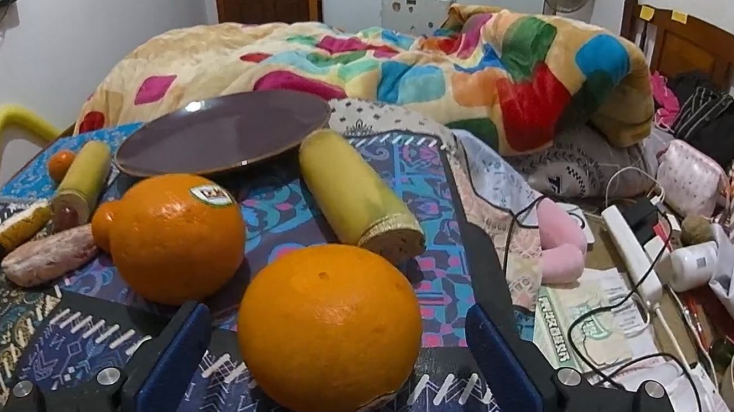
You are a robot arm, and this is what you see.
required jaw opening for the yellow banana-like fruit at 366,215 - 35mm
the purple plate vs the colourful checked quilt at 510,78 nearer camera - the purple plate
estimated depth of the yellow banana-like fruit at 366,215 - 153mm
